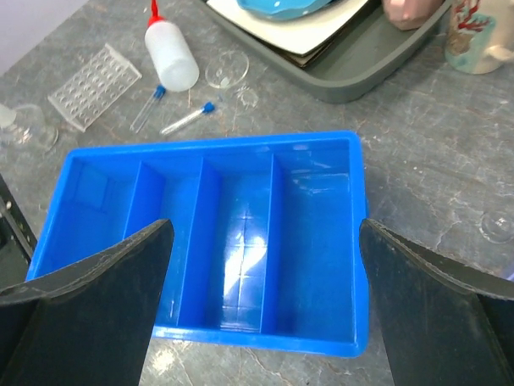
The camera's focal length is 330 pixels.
If the squeeze bottle seen at x=174, y=63 slid a bit rightward in the camera's view, would the room between it and the gripper become larger or smaller?
Options: larger | smaller

smaller

If you guide a person facing the camera toward the squeeze bottle seen at x=174, y=63 by clock directions, with 12 straight ahead, is it closer to 3 o'clock or 9 o'clock?
Options: 9 o'clock | 3 o'clock

3 o'clock

